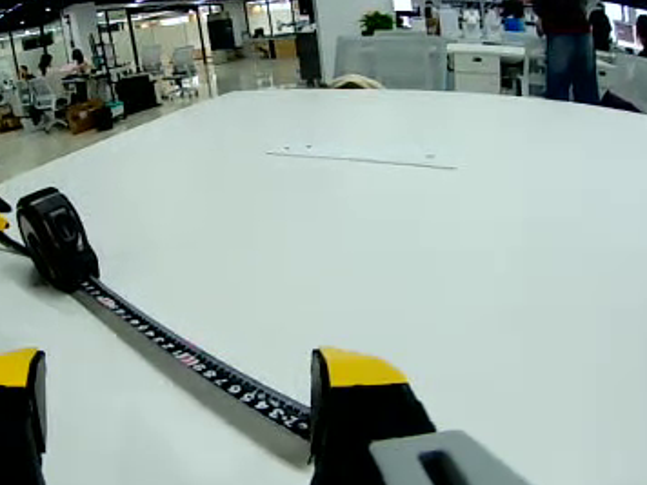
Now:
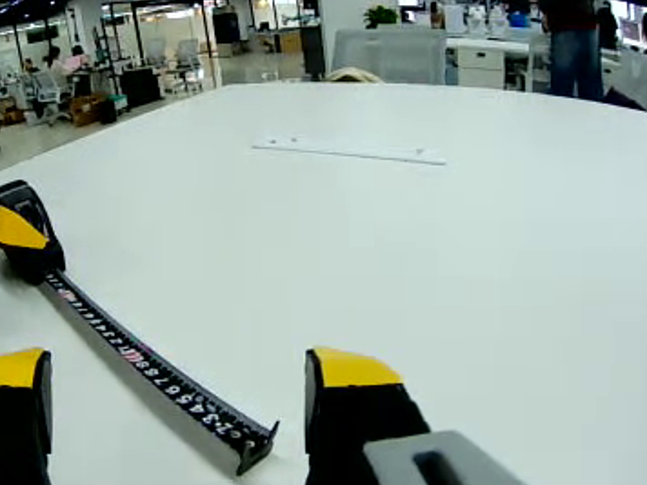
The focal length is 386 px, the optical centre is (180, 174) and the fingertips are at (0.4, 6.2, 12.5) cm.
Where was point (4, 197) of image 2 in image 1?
[36, 204]
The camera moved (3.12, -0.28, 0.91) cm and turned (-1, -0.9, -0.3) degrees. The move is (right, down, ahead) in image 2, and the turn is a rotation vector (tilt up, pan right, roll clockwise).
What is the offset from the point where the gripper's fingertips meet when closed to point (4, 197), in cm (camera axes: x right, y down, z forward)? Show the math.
In image 1: (36, 204)
Lens distortion: too large to triangulate
Estimated depth ≈ 32.1 cm
Right of the camera ≈ -15.8 cm
Down from the camera ≈ 2.1 cm
Offset = (right, down, depth) − fingertips = (-15.8, 2.1, 32.1) − (0.4, 6.2, 12.5) = (-16.2, -4.1, 19.6) cm
Is that point where the fingertips would close? no
